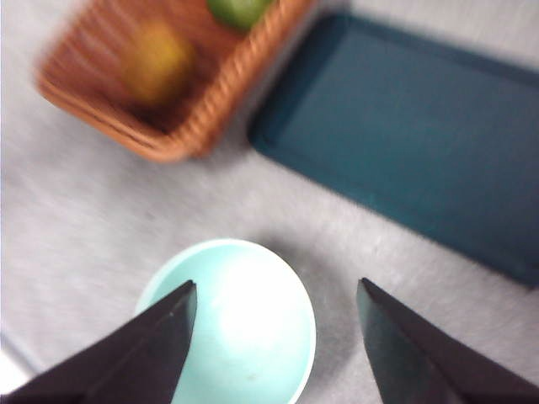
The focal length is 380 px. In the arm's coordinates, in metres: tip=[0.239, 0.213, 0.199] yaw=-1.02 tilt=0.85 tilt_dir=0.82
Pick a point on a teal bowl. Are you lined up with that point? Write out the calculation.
Teal bowl: at (253, 340)
Spot straight below the gripper: (342, 340)
Gap right in the image ≈ -0.065 m
Gap up in the image ≈ 0.001 m
Image right, in the arm's axes = (cos(yaw), sin(yaw)) = (cos(-1.02), sin(-1.02)) = (0.523, -0.852)
Image up, in the arm's axes = (-sin(yaw), cos(yaw)) = (0.852, 0.523)
Move = gap right × image right + gap up × image up = -0.065 × (0.523, -0.852) + 0.001 × (0.852, 0.523) = (-0.033, 0.056) m
Goal = tip + move = (0.239, 0.213) + (-0.033, 0.056) = (0.206, 0.269) m
Distance to move = √((-0.033)² + 0.056²) = 0.065 m
Lined up (within 0.02 m)? 0.065 ≥ 0.02, so no
